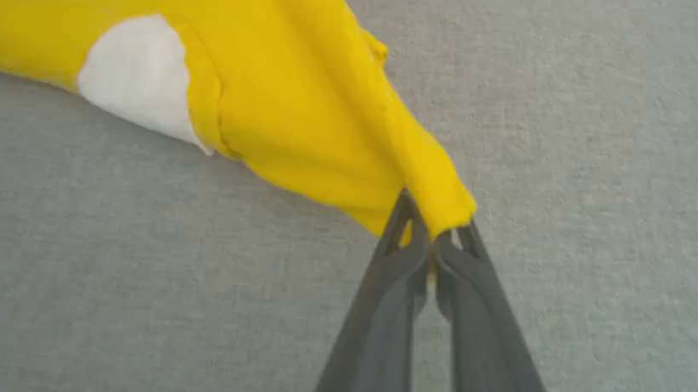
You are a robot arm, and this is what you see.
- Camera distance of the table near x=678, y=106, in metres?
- That's 0.174 metres.
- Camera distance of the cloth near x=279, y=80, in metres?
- That's 0.148 metres.
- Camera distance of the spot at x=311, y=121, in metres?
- That's 0.139 metres.
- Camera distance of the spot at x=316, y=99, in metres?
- That's 0.141 metres.
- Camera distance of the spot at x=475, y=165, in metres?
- That's 0.168 metres.
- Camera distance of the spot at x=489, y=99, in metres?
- That's 0.180 metres.
